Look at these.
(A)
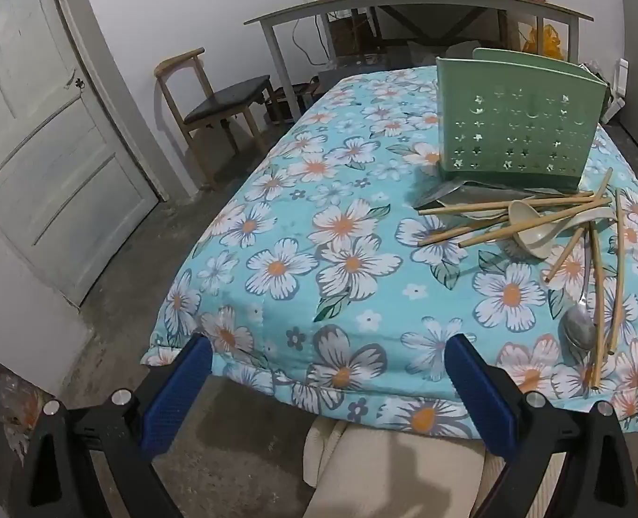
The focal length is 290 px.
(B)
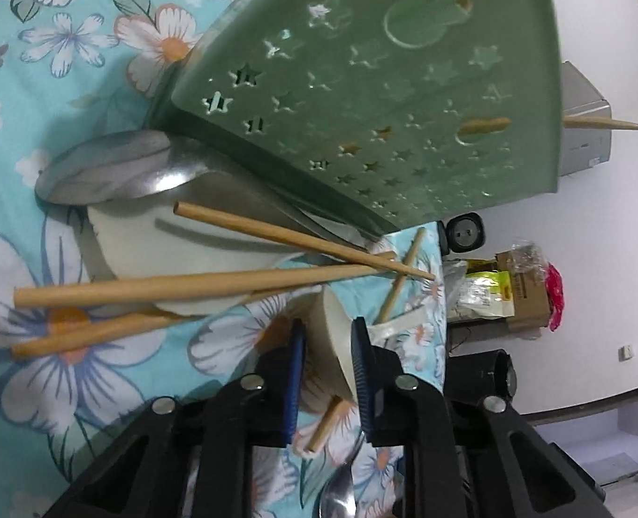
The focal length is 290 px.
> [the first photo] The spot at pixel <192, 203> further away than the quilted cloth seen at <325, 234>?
yep
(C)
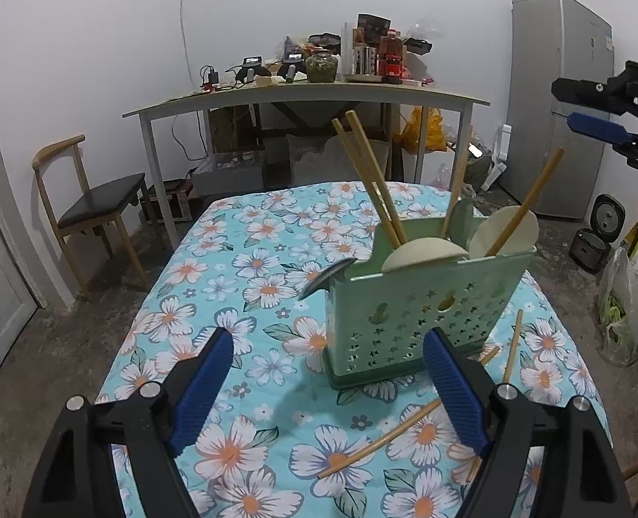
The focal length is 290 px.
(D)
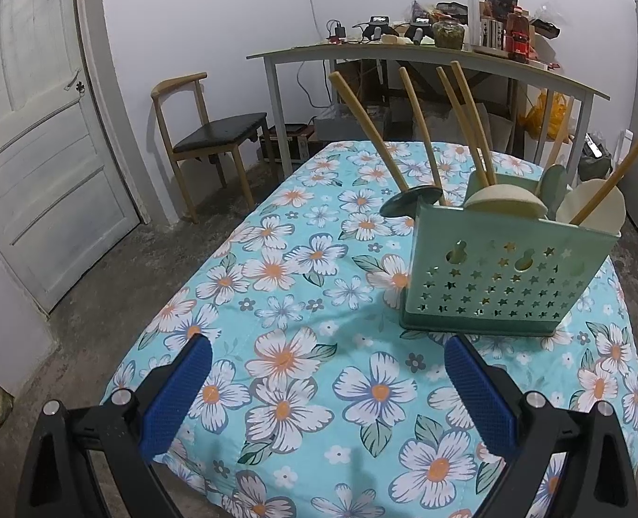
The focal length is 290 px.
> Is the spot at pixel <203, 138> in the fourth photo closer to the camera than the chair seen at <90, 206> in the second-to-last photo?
nope
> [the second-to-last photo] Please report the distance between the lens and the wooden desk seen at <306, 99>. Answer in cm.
~75.4 cm
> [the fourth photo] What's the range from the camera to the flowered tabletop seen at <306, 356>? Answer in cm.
~25.2 cm
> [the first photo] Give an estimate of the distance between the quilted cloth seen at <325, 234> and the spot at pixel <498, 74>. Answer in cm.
~22.1 cm
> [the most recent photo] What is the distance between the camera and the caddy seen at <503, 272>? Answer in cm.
~19.4 cm
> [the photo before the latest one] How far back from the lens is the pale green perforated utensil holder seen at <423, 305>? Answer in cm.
~20.6 cm
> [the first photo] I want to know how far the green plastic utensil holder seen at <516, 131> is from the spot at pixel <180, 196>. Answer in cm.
~154.8 cm
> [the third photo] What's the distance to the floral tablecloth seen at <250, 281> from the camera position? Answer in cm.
~38.0 cm
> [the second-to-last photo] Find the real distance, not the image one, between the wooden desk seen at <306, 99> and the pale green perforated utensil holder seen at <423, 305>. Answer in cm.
~75.3 cm
